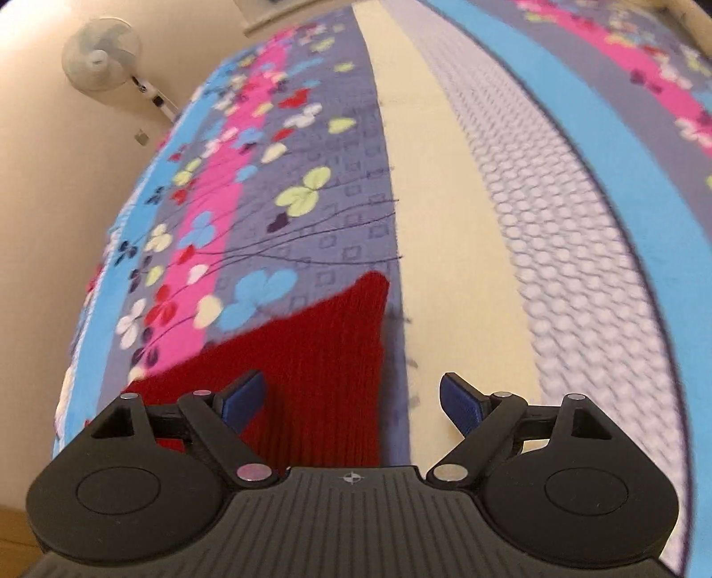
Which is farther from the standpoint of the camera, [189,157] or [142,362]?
[189,157]

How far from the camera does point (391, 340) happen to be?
24.0 cm

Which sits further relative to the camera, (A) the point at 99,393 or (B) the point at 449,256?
(A) the point at 99,393

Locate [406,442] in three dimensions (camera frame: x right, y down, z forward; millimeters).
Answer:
(35, 94, 200)

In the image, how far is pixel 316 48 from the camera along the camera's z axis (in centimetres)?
65.0

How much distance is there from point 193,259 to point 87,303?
0.295 meters

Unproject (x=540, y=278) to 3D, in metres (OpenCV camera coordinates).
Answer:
(0.138, -0.014, 0.219)

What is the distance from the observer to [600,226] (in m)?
0.216

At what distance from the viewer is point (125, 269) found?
45.5 cm

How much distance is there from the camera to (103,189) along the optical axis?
1212 mm

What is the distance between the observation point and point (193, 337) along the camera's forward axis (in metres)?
0.321

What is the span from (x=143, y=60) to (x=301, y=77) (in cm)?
140.7

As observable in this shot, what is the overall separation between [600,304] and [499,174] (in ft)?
0.504

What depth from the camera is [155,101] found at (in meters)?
1.312

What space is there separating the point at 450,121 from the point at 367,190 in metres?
0.139

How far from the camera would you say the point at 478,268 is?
0.795 feet

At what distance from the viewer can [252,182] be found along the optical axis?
1.372 ft

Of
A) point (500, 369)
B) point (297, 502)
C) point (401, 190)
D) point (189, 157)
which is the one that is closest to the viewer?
point (297, 502)

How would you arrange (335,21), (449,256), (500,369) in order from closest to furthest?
(500,369) → (449,256) → (335,21)

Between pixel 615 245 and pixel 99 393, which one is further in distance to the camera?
pixel 99 393

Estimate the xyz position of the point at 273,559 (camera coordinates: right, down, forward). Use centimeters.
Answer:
(-1.1, 3.8, 3.6)

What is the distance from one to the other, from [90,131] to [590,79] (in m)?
1.889

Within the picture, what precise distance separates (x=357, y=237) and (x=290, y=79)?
0.507 meters
